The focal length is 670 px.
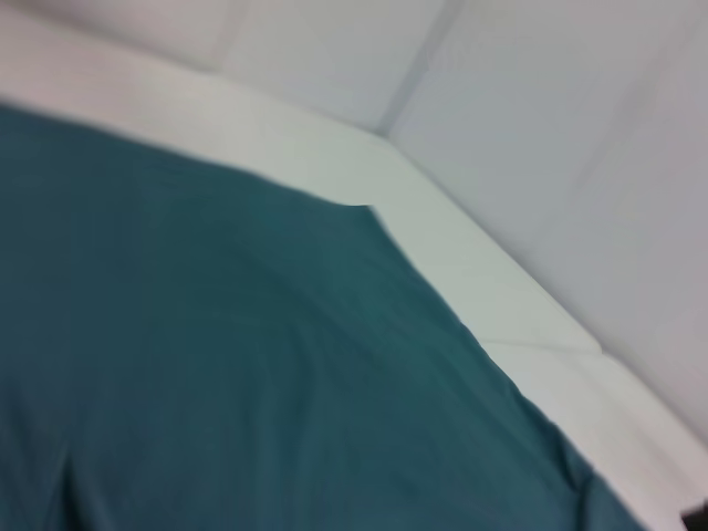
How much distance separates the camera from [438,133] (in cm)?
117.7

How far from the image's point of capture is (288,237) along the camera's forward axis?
25.57 inches

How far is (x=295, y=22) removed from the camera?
39.64 inches

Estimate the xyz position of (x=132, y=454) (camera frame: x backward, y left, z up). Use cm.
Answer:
(-33.8, 10.7, -9.2)

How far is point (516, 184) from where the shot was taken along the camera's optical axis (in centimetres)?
106.5

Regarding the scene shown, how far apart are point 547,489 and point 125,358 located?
34.1 centimetres

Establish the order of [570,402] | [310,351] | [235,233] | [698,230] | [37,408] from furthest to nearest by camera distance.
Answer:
[698,230] > [570,402] > [235,233] > [310,351] > [37,408]

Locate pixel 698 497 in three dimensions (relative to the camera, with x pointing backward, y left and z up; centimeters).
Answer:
(-69.6, -36.1, -23.3)

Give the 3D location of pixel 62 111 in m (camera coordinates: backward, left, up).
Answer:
(-0.619, 0.258, 0.145)

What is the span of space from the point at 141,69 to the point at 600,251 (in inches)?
26.05

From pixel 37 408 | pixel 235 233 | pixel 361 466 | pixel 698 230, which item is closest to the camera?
pixel 37 408

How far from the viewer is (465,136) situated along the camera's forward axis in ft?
3.729

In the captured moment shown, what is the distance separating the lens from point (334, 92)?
113.2cm

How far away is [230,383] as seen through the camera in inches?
16.74

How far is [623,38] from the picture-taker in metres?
0.954

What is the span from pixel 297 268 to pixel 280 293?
59 millimetres

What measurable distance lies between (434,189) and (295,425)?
770 millimetres

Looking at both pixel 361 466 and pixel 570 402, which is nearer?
pixel 361 466

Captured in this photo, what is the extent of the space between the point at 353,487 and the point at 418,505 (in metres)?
0.050

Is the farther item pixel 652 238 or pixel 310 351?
pixel 652 238

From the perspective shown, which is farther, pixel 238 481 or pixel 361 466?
pixel 361 466

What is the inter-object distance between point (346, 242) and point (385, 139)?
0.569m

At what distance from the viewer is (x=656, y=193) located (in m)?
0.913
